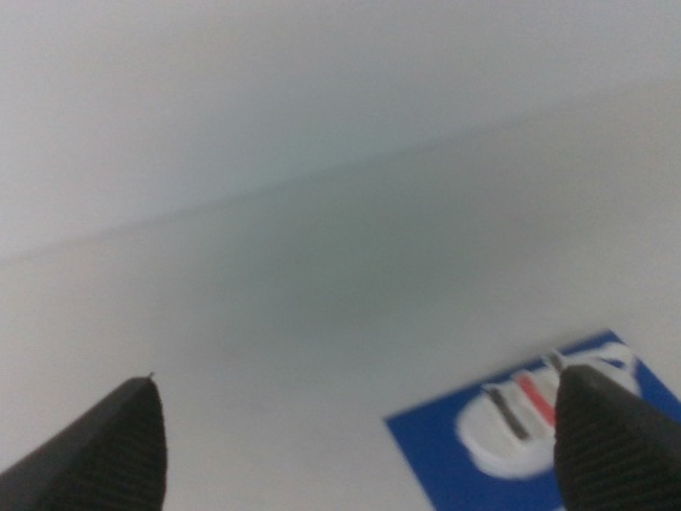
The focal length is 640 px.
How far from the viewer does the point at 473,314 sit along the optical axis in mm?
533

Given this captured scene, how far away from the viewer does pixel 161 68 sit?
514 mm

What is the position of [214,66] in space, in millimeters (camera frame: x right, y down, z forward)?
(-103, -156, 532)

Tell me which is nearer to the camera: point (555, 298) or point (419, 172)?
point (555, 298)

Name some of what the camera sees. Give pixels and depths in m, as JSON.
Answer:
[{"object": "mat", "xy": [430, 443], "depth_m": 0.439}, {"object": "shoe", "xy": [508, 433], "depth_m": 0.418}]

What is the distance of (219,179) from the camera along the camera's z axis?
0.613 meters

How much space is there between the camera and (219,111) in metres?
0.563

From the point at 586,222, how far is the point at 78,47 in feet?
1.524

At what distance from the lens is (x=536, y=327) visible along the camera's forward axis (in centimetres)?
52.1

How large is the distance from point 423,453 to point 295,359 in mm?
123

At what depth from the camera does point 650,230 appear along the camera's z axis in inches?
23.85

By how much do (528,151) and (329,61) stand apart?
0.828ft

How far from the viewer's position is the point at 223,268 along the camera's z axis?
1.877 ft

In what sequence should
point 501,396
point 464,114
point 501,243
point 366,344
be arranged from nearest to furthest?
point 501,396 < point 366,344 < point 501,243 < point 464,114

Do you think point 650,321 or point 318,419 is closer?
point 318,419

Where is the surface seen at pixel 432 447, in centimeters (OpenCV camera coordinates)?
(6.2, 13.1, 43.6)

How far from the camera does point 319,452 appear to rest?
0.435 metres

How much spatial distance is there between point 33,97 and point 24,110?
12mm
